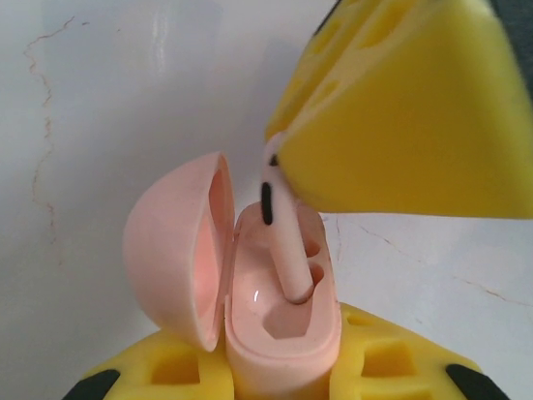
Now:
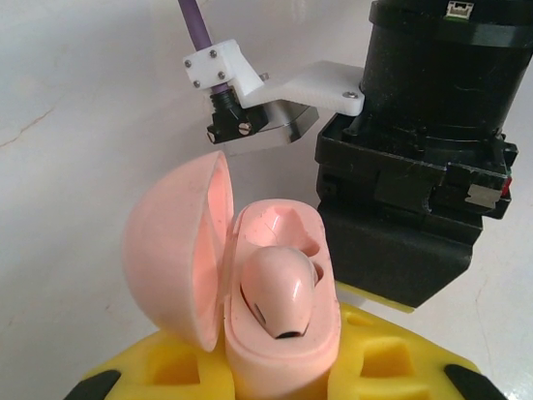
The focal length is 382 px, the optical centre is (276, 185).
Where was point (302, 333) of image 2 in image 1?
moved
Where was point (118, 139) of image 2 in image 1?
out of view
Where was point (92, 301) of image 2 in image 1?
out of view
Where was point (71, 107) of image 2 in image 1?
out of view
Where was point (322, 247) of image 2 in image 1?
moved
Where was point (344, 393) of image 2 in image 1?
on the gripper
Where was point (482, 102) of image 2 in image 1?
moved
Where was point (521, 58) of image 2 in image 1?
moved
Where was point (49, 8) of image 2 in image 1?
out of view
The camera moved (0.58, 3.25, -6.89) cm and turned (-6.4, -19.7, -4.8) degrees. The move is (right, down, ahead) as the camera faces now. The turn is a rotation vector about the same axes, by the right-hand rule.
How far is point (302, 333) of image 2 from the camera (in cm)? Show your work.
Match in image 1: it moved, so can't triangulate
Estimated depth ≈ 6.0 cm
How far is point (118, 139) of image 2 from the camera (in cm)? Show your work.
Match in image 1: out of view, so can't triangulate
Estimated depth ≈ 24.9 cm
